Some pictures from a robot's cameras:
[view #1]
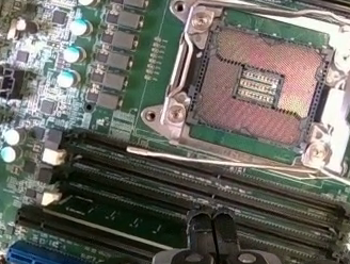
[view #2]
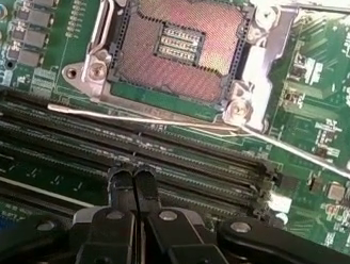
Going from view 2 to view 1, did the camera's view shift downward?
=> no
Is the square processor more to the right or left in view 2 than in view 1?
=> left
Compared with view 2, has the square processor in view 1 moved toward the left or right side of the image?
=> right
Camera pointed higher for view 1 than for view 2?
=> yes
